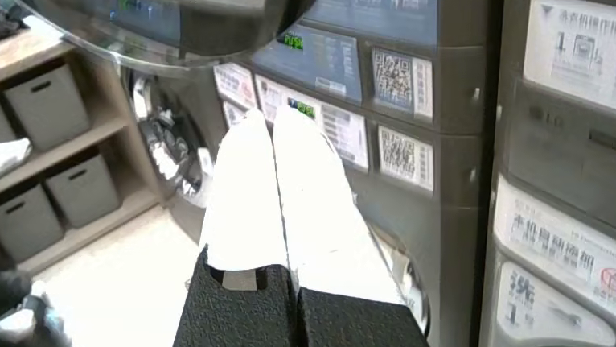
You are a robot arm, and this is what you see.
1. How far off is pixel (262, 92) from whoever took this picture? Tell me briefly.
Depth: 101.1 cm.
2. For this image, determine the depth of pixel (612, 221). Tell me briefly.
It's 57.2 cm away.
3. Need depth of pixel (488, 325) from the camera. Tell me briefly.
I'd say 85.7 cm.
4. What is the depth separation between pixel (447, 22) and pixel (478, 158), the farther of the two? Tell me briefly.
11.3 cm farther.
